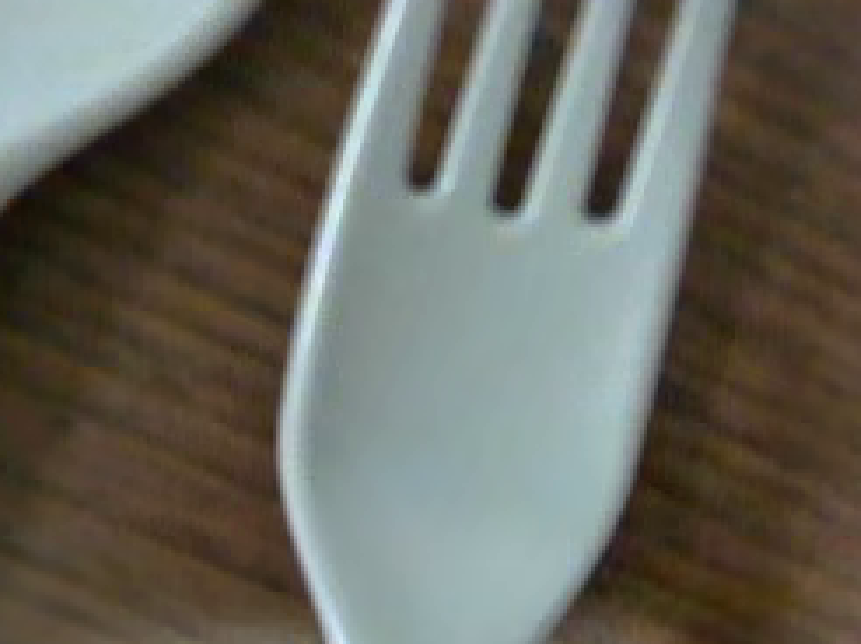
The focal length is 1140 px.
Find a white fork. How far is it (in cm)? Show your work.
Pixel: (488, 316)
Edges: (281, 443), (616, 517)
Size in the image = √((616 − 281)² + (517 − 443)²) = 343 px
Physical size ≈ 2.5 cm
Distance = focal length × physical size / size in the image = 1140 × 2.5 / 343 = 8.3 cm
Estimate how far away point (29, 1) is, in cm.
7.0
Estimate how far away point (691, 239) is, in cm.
8.3
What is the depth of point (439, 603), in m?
0.081
